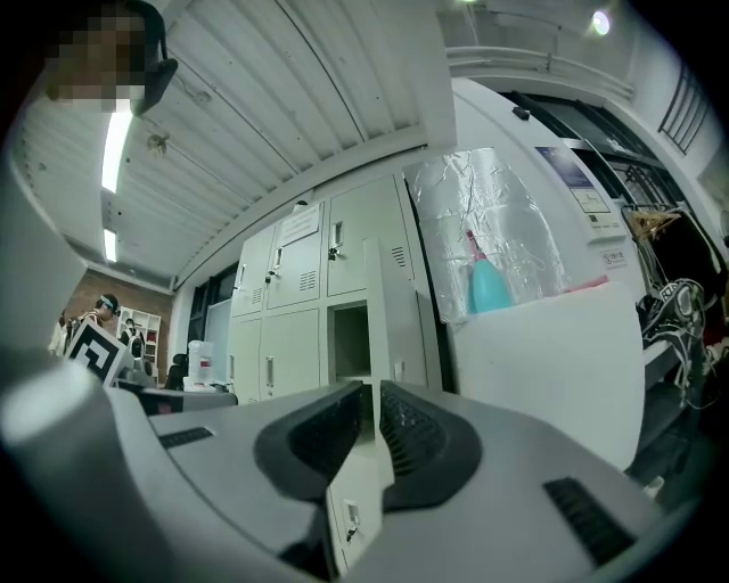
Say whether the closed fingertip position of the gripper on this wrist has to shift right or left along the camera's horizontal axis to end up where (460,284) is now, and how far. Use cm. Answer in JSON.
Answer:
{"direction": "right", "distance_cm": 26.3}

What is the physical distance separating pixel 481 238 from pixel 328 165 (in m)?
1.499

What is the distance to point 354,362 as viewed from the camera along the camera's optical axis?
0.536 metres

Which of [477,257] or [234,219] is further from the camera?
[234,219]

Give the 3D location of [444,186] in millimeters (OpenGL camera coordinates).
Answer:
(284, 385, -539)

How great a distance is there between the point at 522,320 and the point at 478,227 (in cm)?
34.8

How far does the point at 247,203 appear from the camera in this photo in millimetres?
1666

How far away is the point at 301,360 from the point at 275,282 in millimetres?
326

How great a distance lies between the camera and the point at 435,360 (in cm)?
33.7

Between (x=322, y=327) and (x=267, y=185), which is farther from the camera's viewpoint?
(x=267, y=185)

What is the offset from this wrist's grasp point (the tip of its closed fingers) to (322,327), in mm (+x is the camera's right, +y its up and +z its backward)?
(-120, -50, -378)

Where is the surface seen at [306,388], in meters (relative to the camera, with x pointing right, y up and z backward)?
(-0.175, -0.284, -0.450)

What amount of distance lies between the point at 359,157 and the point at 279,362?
5.105ft

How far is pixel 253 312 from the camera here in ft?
2.109

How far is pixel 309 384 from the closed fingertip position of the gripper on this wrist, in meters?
0.438

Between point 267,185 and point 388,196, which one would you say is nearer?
point 388,196

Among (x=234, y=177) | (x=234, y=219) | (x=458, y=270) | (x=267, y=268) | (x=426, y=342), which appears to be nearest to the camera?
(x=426, y=342)

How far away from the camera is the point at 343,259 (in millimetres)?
525

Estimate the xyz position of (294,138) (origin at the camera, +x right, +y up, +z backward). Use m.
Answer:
(-0.624, 1.325, -1.128)

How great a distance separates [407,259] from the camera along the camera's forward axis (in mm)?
441

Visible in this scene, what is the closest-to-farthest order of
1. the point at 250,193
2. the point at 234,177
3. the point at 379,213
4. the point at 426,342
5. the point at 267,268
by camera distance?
the point at 426,342
the point at 379,213
the point at 267,268
the point at 234,177
the point at 250,193

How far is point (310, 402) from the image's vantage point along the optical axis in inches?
2.84

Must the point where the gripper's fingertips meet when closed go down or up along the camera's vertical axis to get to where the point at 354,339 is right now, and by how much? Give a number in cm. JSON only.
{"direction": "down", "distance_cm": 10.9}

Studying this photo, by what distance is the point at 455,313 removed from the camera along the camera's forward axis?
421 millimetres

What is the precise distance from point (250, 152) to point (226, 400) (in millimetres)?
1941

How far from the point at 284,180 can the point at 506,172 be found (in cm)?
187.3

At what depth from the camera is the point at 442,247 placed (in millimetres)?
483
